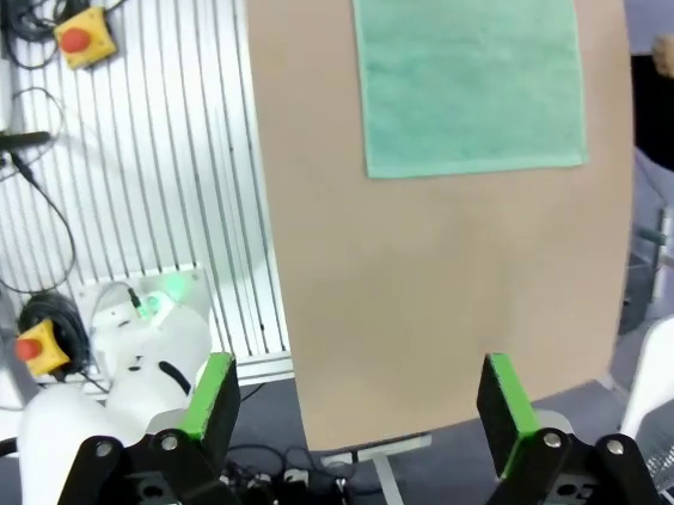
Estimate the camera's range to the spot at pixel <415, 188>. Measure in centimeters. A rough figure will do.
56 centimeters

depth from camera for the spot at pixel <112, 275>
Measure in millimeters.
664 millimeters

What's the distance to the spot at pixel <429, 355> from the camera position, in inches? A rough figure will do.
25 inches

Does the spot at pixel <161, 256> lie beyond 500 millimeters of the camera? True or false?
true

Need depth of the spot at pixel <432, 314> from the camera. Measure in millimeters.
615 millimeters

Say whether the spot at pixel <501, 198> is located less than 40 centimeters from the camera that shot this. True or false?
false

